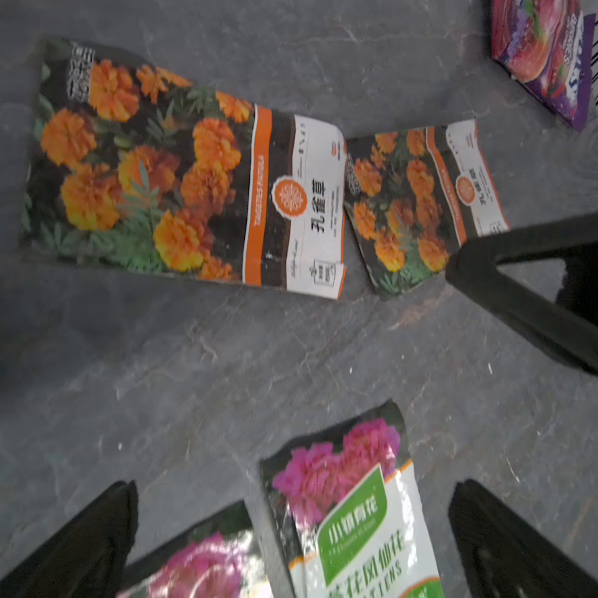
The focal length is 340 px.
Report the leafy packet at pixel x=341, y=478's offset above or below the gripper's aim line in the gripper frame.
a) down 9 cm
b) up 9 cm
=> a
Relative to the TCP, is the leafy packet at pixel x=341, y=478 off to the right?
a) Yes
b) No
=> a
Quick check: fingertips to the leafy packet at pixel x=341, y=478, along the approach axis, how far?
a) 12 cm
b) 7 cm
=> b
